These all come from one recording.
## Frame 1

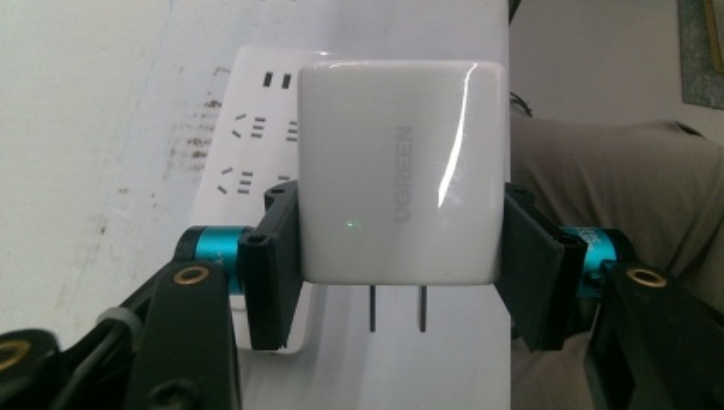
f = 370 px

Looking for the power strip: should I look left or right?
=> left
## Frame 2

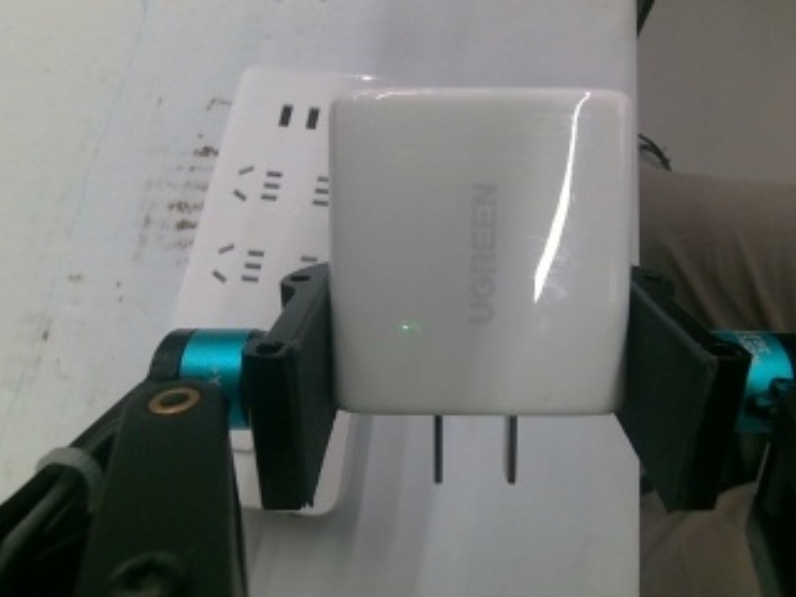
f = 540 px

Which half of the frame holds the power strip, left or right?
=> left
